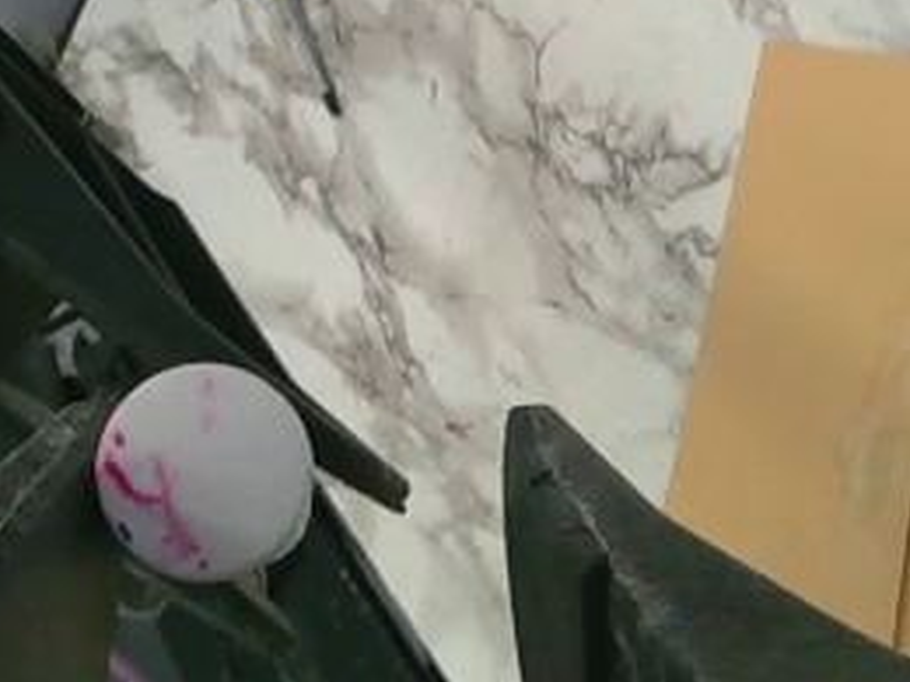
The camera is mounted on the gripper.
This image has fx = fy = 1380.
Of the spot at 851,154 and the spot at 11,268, the spot at 11,268 is higher.
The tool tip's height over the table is 30 cm.
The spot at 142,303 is 29 cm above the table.
